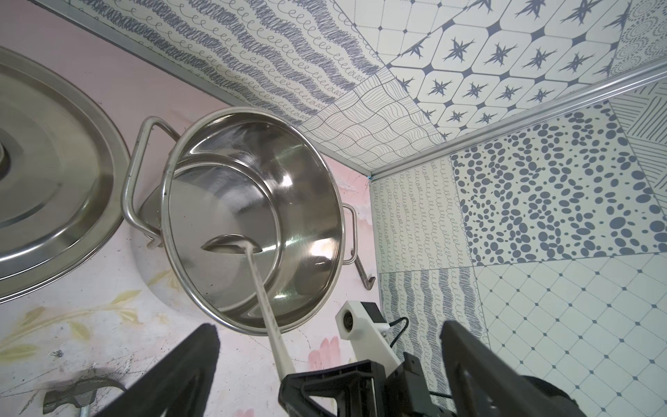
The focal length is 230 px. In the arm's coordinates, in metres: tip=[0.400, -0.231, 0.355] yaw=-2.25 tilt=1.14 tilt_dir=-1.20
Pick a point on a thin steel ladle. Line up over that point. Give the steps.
Thin steel ladle: at (225, 244)
Where the gripper would land: (138, 327)
Gap right in the picture: about 0.089 m
Gap up in the picture: about 0.121 m
Picture right, in the arm's axes = (cos(yaw), sin(yaw)) = (cos(-2.25), sin(-2.25)) = (-0.628, -0.778)
Picture up, in the arm's axes = (-sin(yaw), cos(yaw)) = (0.778, -0.628)
Move = gap right * picture right + gap up * picture up = 0.089 * (-0.628, -0.778) + 0.121 * (0.778, -0.628) = (0.038, -0.145) m
Goal = tip + move = (0.400, -0.231) + (0.038, -0.145) = (0.438, -0.376) m
Distance to move = sqrt(0.038^2 + (-0.145)^2) = 0.150 m
Lined up before moving (within 0.02 m)? 0.150 >= 0.02, so no
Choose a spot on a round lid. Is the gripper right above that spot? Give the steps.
Round lid: at (63, 154)
Where the gripper would land: (138, 327)
Gap right in the picture: about -0.126 m
Gap up in the picture: about 0.174 m
Picture right, in the arm's axes = (cos(yaw), sin(yaw)) = (cos(-2.25), sin(-2.25)) = (-0.628, -0.778)
Picture up, in the arm's axes = (-sin(yaw), cos(yaw)) = (0.778, -0.628)
Move = gap right * picture right + gap up * picture up = -0.126 * (-0.628, -0.778) + 0.174 * (0.778, -0.628) = (0.214, -0.011) m
Goal = tip + move = (0.400, -0.231) + (0.214, -0.011) = (0.614, -0.242) m
Distance to move = sqrt(0.214^2 + (-0.011)^2) = 0.214 m
Lined up (within 0.02 m)? 0.214 >= 0.02, so no
